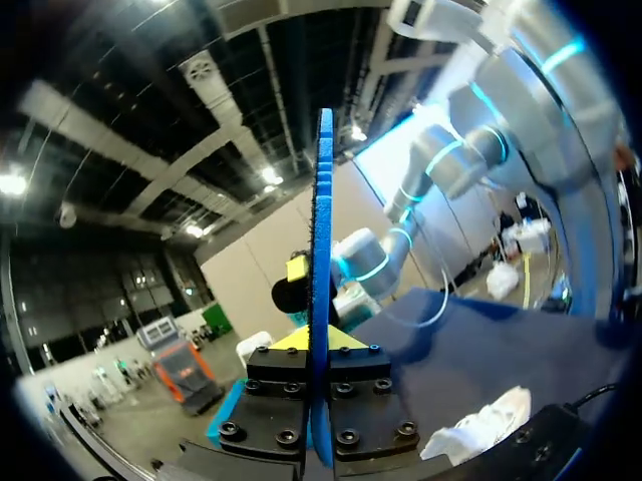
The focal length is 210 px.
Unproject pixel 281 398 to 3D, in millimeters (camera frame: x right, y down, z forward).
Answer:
(-14, 55, 61)

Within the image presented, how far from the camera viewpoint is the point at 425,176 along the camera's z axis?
45.5 centimetres

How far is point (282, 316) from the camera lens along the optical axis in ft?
8.176

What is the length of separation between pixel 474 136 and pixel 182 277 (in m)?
8.800

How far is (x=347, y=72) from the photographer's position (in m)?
3.977

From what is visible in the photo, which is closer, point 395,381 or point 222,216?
point 395,381

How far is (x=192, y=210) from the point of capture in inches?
254.16

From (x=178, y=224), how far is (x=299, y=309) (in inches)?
303.12

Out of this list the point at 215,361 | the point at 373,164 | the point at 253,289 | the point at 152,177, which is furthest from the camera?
the point at 215,361

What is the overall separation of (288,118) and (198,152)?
253.0 centimetres

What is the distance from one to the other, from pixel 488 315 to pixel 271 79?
204.75 inches

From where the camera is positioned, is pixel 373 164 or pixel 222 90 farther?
pixel 222 90

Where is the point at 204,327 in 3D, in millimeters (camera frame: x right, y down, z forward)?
(-4186, 2975, 6516)

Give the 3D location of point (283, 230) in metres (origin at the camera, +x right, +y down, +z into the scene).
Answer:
(-0.415, -0.171, 2.448)

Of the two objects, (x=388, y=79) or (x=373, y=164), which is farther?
(x=388, y=79)

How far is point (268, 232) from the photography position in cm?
248.8

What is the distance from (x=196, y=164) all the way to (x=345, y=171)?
443.4cm

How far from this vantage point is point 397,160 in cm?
186.2

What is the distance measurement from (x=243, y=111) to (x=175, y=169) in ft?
7.050

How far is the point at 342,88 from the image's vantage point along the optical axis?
4.504 metres

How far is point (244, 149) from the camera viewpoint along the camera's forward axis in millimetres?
4872

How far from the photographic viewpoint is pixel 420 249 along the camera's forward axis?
2.184 meters

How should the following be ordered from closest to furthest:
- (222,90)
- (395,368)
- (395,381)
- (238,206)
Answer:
(395,381)
(395,368)
(222,90)
(238,206)
